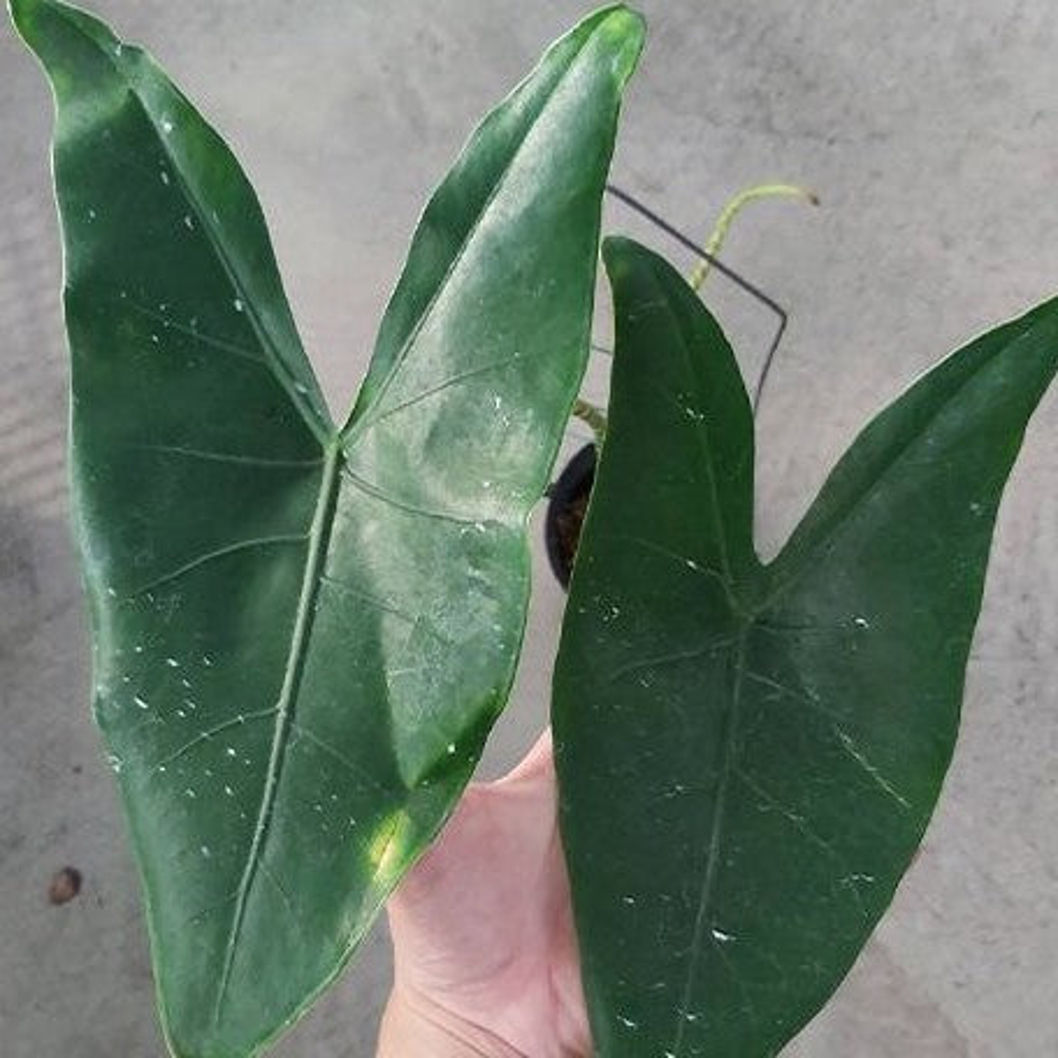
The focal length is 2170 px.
How far is the curved stem at (732, 216) located from the dark plant pot at (569, 511)? -> Approximately 23.4 cm.
which one closer to camera, the spot at pixel (479, 309) or the curved stem at (732, 216)? -> The spot at pixel (479, 309).
Does the dark plant pot lie farther from the camera than the spot at pixel (894, 796)? -> Yes.
Need depth of the spot at pixel (8, 692) from the camera. -> Approximately 122.3 cm.
At what distance from the camera does the spot at pixel (1, 720) appear? -> Approximately 122.2 cm.
how far between the spot at pixel (479, 309) and the spot at pixel (1, 720) -> Approximately 63.3 cm.
